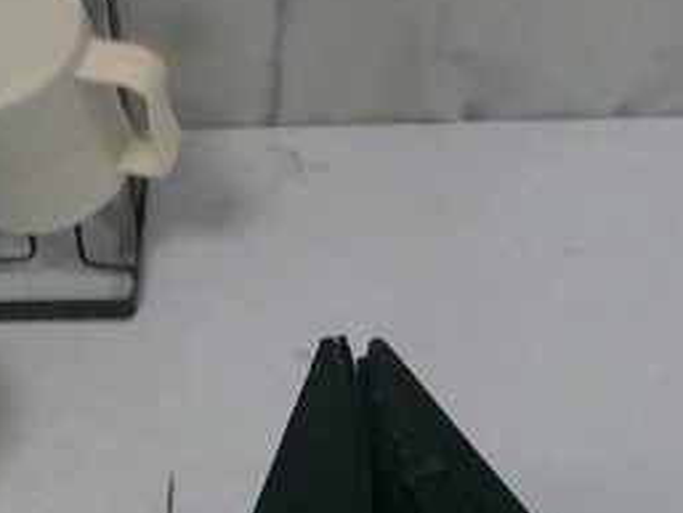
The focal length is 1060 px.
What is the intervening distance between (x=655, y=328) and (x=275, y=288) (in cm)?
17.2

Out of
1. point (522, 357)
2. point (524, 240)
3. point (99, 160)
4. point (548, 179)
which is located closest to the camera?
point (99, 160)

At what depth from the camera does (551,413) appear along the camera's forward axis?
1.511ft

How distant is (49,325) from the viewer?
47.9 centimetres

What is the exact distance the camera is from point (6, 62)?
1.198ft

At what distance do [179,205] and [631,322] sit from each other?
22.5 cm

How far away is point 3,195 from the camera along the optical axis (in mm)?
414

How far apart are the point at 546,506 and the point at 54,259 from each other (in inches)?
9.62

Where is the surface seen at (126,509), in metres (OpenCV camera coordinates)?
(-0.083, 0.096, 0.411)

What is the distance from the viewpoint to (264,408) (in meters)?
0.45

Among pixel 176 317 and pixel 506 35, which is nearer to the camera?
pixel 176 317

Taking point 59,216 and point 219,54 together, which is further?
point 219,54

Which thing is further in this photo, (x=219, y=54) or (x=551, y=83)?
(x=551, y=83)

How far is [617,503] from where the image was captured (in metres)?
0.43

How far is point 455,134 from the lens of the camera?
60.2 centimetres

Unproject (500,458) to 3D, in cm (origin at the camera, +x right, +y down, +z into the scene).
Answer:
(6.2, 7.9, 44.1)

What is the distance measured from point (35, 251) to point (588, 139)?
30.9cm

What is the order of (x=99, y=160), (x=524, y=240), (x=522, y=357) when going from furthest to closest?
(x=524, y=240), (x=522, y=357), (x=99, y=160)

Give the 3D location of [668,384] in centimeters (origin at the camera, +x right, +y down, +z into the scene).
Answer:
(13.7, 5.3, 47.6)

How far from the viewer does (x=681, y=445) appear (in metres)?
0.45

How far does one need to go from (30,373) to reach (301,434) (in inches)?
15.56

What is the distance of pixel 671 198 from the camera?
57.0 cm

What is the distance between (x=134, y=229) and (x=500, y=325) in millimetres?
181
